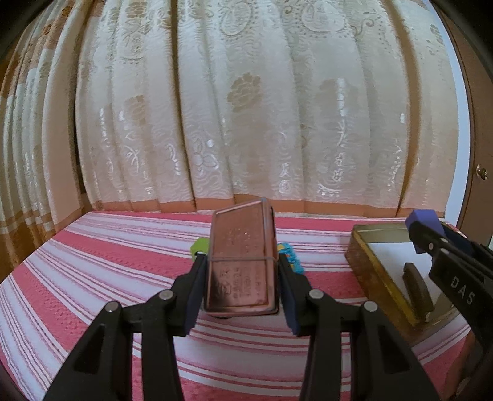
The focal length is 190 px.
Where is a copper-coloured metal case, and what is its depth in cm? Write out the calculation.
Location: (242, 262)
Edges: (208, 257), (277, 257)
Size in the image = 277 - 208 = 69 px
Actual size ≈ 4.2 cm
Depth = focal length × actual size / size in the image = 190 × 4.2 / 69 = 11.6 cm
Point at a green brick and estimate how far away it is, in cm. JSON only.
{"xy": [199, 247], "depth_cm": 25.9}
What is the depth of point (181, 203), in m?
0.426
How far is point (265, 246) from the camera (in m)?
0.107
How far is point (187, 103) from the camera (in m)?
0.311
